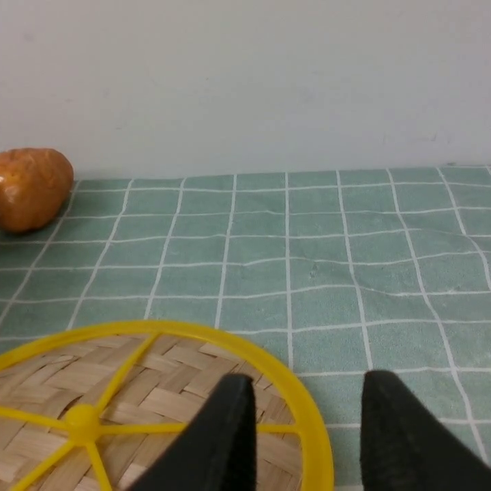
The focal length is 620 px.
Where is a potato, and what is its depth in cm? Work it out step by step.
Position in the image: (22, 188)
Opposite edges: (23, 148), (23, 232)
Apparent size = 232 − 148 = 84 px
Actual size ≈ 6.8 cm
Depth = focal length × actual size ÷ apparent size = 620 × 6.8 ÷ 84 = 50.2 cm
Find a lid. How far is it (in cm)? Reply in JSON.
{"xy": [84, 417], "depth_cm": 28.6}
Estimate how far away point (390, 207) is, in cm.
51.8
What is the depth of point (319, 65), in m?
0.524
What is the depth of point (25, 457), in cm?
27.9
